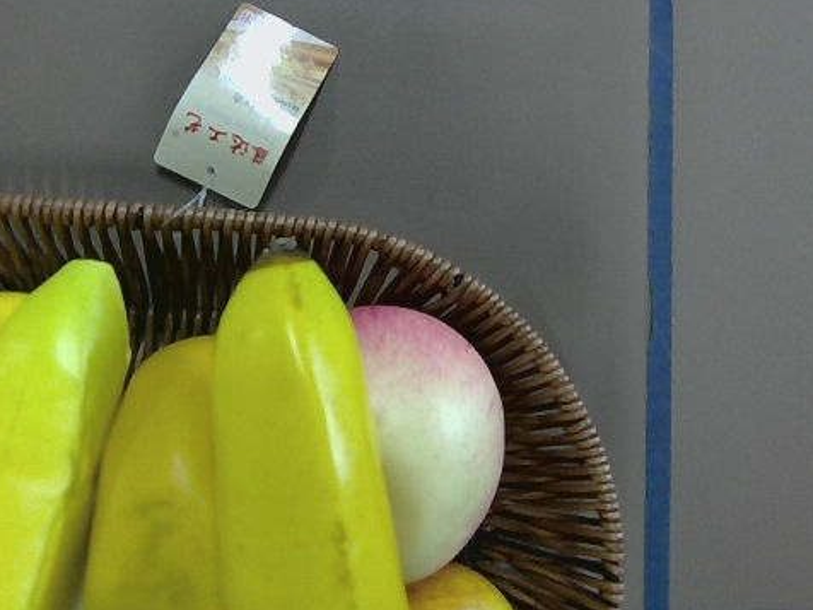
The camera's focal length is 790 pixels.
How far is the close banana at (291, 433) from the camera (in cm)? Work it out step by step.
Real size ≈ 3.9 cm
Edge pixels: (213, 440), (373, 427)
Apparent size = √((373 − 213)² + (440 − 427)²) = 161 px
Depth = focal length × real size ÷ apparent size = 790 × 3.9 ÷ 161 = 19.1 cm
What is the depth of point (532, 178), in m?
0.317
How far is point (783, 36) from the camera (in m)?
0.334
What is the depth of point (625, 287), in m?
0.316
